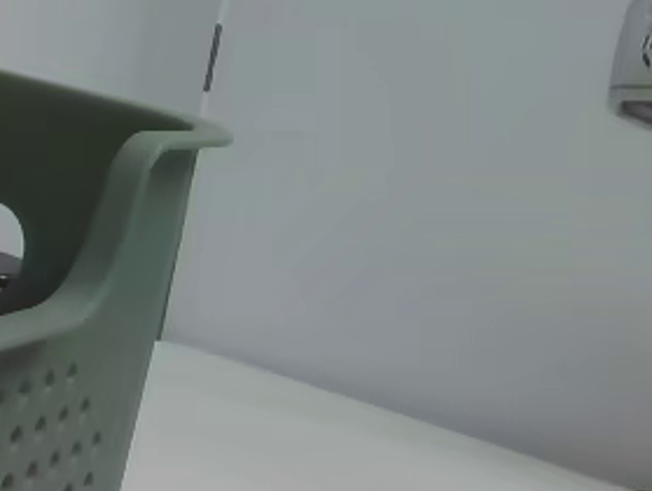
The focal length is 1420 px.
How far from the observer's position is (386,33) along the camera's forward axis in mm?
863

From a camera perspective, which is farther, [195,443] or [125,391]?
[195,443]

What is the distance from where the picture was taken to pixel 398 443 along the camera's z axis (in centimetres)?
81.0

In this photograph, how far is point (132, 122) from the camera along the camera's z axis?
38.1 centimetres

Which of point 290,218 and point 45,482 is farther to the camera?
point 290,218

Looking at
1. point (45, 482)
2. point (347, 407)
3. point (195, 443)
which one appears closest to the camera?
point (45, 482)

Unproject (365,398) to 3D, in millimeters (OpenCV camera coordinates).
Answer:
(24, 94, 891)

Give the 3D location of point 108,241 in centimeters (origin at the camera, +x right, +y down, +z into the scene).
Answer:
(-4.6, -0.1, 30.0)

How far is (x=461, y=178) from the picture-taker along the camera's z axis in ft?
2.820

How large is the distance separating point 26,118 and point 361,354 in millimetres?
514

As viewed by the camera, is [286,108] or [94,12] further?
[286,108]

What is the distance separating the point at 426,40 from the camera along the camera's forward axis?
0.857 metres

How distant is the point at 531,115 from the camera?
33.23 inches

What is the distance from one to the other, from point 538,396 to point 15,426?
60.1 centimetres

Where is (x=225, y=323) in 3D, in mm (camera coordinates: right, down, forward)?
(-64, 50, 912)

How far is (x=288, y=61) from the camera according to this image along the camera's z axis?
882mm

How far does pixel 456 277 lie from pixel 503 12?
161 mm

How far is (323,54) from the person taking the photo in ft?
2.872

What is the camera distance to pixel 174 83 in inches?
34.04

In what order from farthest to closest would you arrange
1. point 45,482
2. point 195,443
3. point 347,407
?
point 347,407 > point 195,443 > point 45,482

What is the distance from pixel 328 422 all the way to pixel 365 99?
19.8 cm

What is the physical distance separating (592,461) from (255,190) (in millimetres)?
259

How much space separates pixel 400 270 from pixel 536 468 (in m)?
0.142
